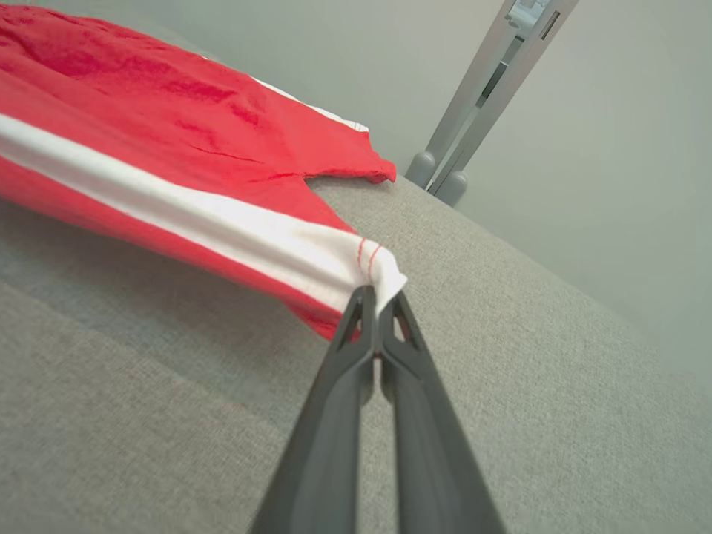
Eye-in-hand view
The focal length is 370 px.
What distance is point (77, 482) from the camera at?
Close to 152 millimeters.

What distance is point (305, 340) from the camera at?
Close to 219 millimeters.

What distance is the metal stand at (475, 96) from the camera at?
Close to 564 millimeters.

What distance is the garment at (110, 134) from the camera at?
Close to 205 millimeters.

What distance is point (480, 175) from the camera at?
Close to 642 millimeters.

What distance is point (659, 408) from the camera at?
Close to 301 millimeters.

